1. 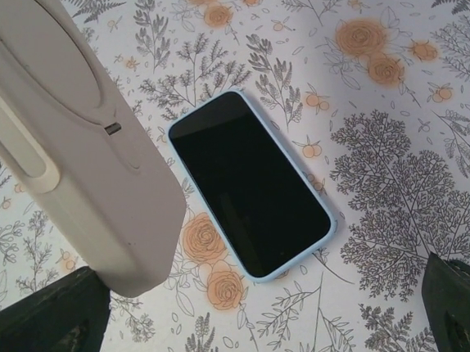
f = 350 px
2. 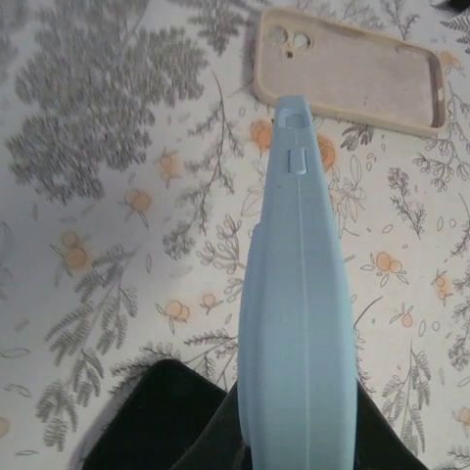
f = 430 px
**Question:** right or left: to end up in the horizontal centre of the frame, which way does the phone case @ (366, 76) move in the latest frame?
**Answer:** Left

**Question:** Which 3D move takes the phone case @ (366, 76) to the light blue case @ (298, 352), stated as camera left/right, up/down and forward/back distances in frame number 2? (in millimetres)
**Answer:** Left 57 millimeters, down 138 millimeters, back 259 millimeters

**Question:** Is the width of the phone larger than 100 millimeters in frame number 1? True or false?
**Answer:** False

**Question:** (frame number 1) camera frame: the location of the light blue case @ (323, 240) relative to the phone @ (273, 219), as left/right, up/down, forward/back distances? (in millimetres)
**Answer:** Right 35 millimeters, down 12 millimeters, back 11 millimeters

